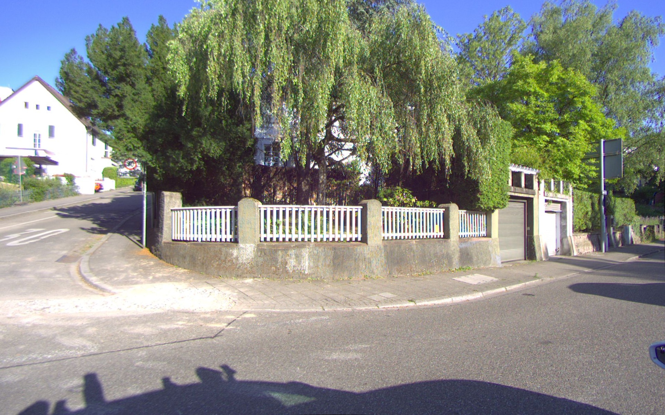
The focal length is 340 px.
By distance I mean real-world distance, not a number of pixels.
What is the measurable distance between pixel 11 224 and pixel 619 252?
84.7ft

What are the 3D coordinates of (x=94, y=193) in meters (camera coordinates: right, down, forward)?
(-20.94, -1.40, 29.67)

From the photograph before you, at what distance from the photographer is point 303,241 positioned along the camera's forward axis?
765 cm

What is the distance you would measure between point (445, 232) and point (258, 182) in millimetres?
11102

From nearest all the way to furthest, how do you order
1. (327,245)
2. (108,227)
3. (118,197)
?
1. (327,245)
2. (108,227)
3. (118,197)

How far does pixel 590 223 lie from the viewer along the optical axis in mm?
19185

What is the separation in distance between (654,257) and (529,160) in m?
6.66

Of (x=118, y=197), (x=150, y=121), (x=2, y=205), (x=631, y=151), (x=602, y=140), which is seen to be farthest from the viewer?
(x=118, y=197)

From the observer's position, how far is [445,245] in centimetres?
969

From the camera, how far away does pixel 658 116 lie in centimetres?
2187

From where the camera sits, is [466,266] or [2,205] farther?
[2,205]

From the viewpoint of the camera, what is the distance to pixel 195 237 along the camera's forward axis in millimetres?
8310

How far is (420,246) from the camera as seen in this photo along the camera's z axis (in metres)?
9.05

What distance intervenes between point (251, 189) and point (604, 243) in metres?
21.1

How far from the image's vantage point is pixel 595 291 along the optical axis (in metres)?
7.20

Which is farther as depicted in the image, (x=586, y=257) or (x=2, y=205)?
(x=2, y=205)

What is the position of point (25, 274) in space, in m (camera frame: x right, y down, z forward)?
(-6.34, 1.27, 6.98)

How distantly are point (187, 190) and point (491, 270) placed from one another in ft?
39.4

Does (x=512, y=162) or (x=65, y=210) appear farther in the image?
(x=65, y=210)

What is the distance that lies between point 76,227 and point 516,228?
1728 cm

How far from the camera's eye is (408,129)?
7652 mm

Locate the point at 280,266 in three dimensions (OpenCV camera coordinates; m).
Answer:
(-1.20, 1.19, 7.56)

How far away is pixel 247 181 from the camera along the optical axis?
64.9 ft
